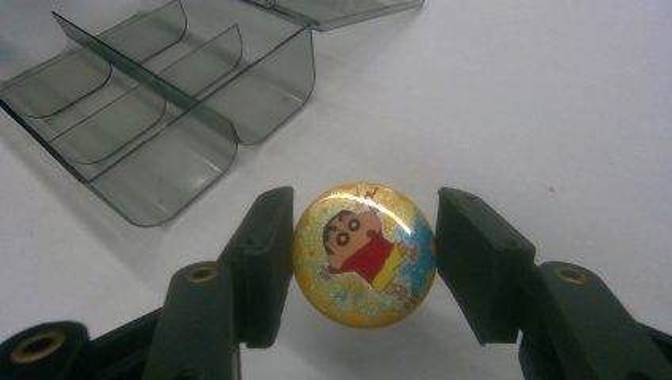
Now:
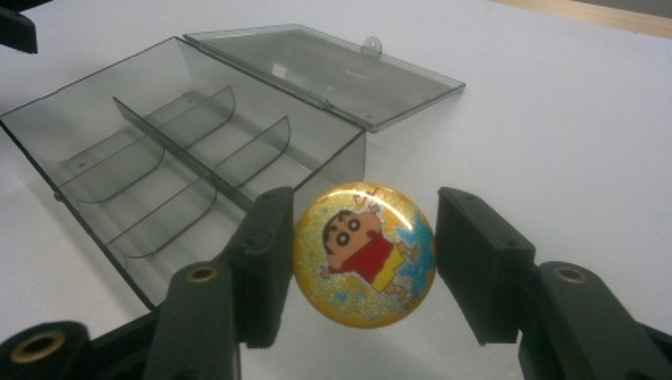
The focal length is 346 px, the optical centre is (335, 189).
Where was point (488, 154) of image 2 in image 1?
[443, 63]
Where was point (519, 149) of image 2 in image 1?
[473, 58]
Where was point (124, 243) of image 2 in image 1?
[67, 146]
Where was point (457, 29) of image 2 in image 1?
out of view
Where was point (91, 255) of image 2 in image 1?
[37, 167]
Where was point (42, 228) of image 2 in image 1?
out of view
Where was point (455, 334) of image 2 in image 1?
hidden
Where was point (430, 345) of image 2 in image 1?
hidden
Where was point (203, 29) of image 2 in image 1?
out of view
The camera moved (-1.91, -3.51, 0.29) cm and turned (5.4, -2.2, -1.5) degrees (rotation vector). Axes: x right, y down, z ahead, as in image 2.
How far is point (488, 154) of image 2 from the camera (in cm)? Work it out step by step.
Same point in image 1: (443, 63)
Lens distortion: small
With the camera's turn undone = (443, 63) rotated by (-5.4, 2.2, 1.5) degrees = (457, 100)
Parallax in y = 100 - 154 = -54 px
Pixels from centre = 100 - 189 = -89 px
Depth = (focal length × move down - pixels from centre × move ahead) / parallax = (346 × (-3.51) - (-89) × 0.29) / (-54) = (-1214.46 - (-25.81)) / (-54) = -1188.65 / (-54) = 22.0 cm
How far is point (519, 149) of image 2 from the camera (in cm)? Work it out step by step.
Same point in image 1: (473, 58)
Lens distortion: small
With the camera's turn undone = (473, 58) rotated by (-5.4, 2.2, 1.5) degrees = (487, 96)
Parallax in y = 96 - 149 = -53 px
Pixels from centre = 96 - 189 = -93 px
Depth = (focal length × move down - pixels from centre × move ahead) / parallax = (346 × (-3.51) - (-93) × 0.29) / (-53) = (-1214.46 - (-26.97)) / (-53) = -1187.49 / (-53) = 22.4 cm
